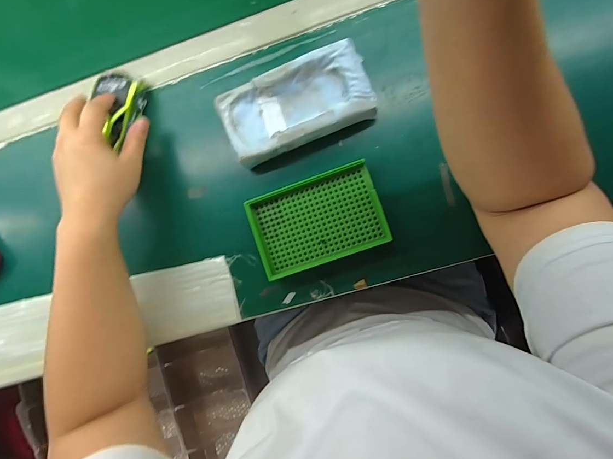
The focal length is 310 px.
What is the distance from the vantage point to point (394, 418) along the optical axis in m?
0.235

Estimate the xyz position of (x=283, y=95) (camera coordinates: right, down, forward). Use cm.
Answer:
(-2.5, -14.9, 34.0)

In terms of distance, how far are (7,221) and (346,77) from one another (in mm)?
481

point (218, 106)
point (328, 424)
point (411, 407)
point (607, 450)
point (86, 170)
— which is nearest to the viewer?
point (607, 450)

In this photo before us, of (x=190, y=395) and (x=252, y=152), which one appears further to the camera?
(x=190, y=395)

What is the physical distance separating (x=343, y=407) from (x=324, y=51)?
13.40 inches

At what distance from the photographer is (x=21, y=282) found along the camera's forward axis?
0.433 metres

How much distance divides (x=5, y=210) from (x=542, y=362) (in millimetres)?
624

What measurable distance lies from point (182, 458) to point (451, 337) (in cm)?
56.9

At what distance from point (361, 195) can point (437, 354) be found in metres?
0.167

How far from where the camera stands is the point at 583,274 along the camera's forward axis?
19.3 cm

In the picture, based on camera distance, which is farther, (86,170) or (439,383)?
(86,170)

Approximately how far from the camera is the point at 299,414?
273 mm

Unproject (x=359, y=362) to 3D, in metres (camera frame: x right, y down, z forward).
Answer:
(0.049, 0.122, 0.288)

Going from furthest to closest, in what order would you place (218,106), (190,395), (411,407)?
1. (190,395)
2. (218,106)
3. (411,407)

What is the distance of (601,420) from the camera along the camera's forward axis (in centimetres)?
15.4

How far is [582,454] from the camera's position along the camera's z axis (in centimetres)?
15.4

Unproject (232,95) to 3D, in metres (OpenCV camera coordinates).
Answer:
(-0.079, -0.144, 0.334)

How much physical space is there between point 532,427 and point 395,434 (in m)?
0.090

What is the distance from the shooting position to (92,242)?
0.309 meters

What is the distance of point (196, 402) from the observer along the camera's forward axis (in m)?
0.641

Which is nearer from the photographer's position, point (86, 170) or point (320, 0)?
point (86, 170)

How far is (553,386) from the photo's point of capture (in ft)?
0.595
